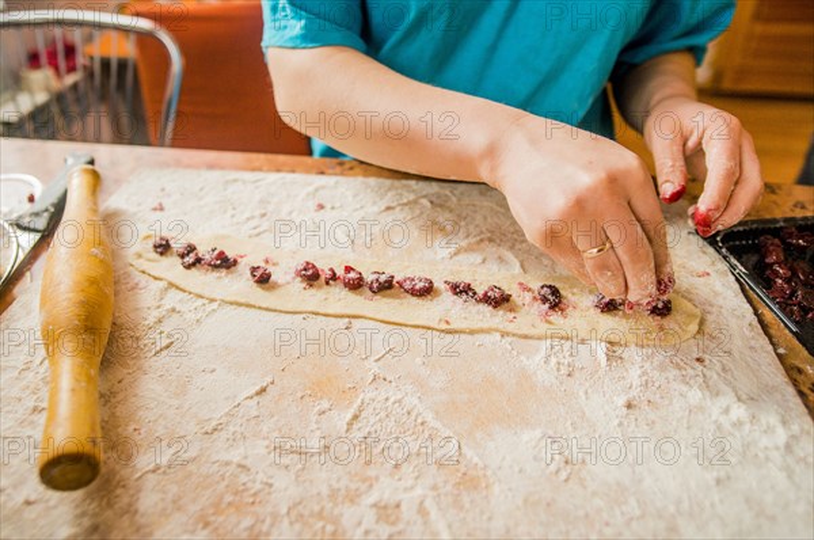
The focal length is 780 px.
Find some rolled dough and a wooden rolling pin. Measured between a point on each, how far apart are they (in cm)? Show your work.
Rolled dough: pixel (407, 304), depth ≈ 58.6 cm
Wooden rolling pin: pixel (76, 337), depth ≈ 50.0 cm
Offset in the image plane ≈ 21.2 cm
Depth offset = 58.6 − 50.0 = 8.6 cm
Straight-line distance = √(offset in the image plane² + depth offset²) = √(21.2² + 8.6²) = 22.9 cm
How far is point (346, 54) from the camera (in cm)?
62.3
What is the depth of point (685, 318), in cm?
57.6
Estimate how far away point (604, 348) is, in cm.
55.3
